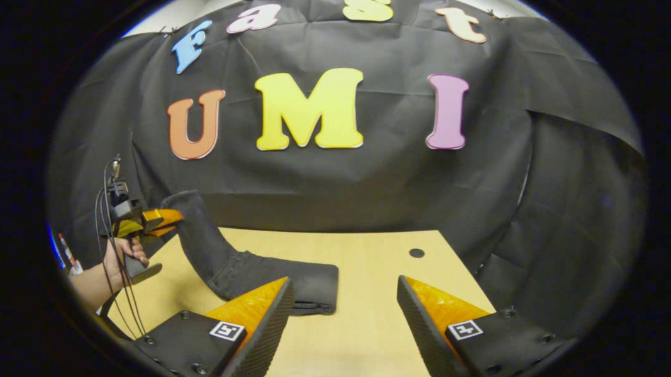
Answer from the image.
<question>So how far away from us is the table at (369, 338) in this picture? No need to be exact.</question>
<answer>0.31 metres.</answer>
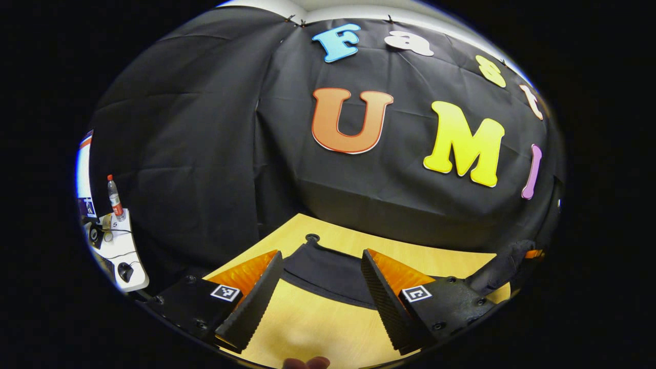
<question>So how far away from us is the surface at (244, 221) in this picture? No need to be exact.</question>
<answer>0.75 metres.</answer>
